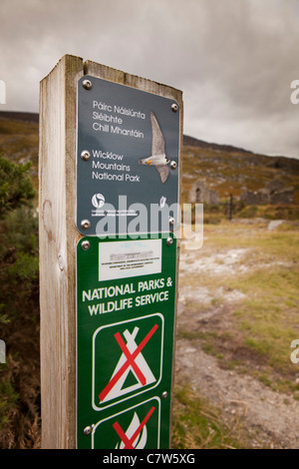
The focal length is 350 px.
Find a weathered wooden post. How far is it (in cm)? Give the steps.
Pixel: (108, 255)
Edge pixels: (108, 67), (108, 447)
Size in the image = 447 - 67 = 380 px
Real size ≈ 68.4 cm
Distance = focal length · real size / size in the image = 350 · 68.4 / 380 = 63.0 cm
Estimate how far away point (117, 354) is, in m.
0.668
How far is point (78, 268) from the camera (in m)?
0.602
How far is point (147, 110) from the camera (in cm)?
66.3
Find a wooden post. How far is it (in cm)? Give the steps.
Pixel: (63, 240)
Edge pixels: (51, 447), (78, 58)
Size in the image = √((78 - 51)² + (447 - 58)²) = 390 px
Real size ≈ 67.1 cm
Distance = focal length · real size / size in the image = 350 · 67.1 / 390 = 60.2 cm
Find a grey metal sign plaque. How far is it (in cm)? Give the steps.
Pixel: (126, 160)
Edge pixels: (118, 84), (132, 232)
Size in the image = √((132 - 118)² + (232 - 84)²) = 149 px
Real size ≈ 26.6 cm
Distance = focal length · real size / size in the image = 350 · 26.6 / 149 = 62.5 cm
